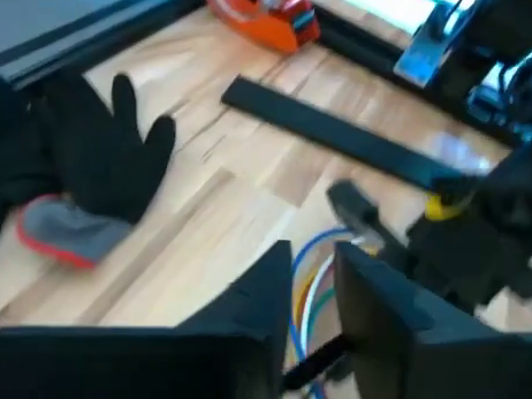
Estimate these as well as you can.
1. State the gripper-frame displacement from the fingertips to the strip seen at (256, 99). (Unit: centimetres)
Left 3.9 cm, up 1.3 cm, forward 33.7 cm
